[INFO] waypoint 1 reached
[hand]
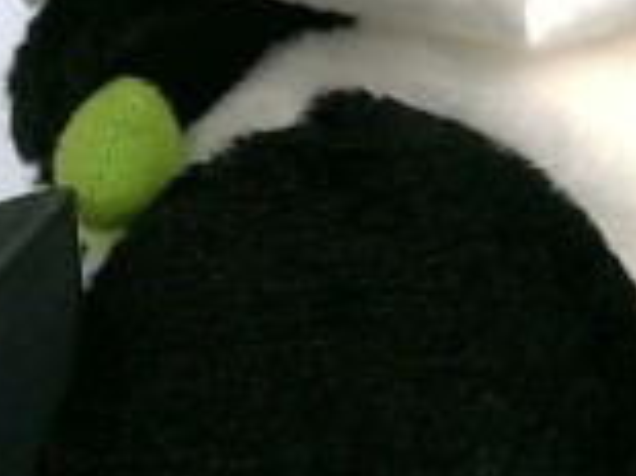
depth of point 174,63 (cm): 11
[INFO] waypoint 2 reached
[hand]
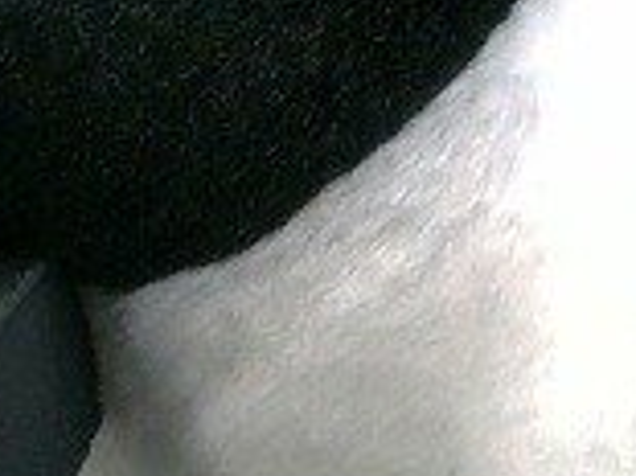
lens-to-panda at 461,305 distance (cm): 7
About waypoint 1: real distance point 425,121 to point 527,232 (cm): 2
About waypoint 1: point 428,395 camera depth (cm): 10
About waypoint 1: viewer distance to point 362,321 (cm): 10
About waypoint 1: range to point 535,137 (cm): 11
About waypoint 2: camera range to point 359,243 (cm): 8
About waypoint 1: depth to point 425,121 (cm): 11
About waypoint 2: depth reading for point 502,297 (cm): 7
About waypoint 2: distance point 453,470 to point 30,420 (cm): 4
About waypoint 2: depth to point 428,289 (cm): 7
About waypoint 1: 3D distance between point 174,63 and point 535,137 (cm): 5
